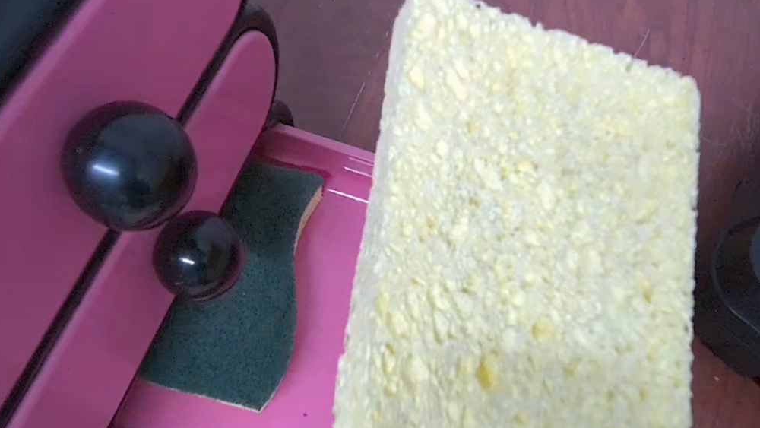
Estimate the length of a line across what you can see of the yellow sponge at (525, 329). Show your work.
Actual span ~ 7.3 cm
Edges: (349, 324), (692, 334)
Span in pixels = sqrt((692 - 349)**2 + (334 - 324)**2) = 343 px
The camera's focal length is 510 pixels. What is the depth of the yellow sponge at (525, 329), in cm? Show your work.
Depth = focal length * actual span / span in pixels = 510 * 7.3 / 343 = 10.9 cm
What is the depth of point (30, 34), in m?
0.110
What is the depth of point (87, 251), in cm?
14.2
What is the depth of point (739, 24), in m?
0.384
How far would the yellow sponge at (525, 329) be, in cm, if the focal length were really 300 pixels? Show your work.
Depth = focal length * actual span / span in pixels = 300 * 7.3 / 343 = 6.4 cm
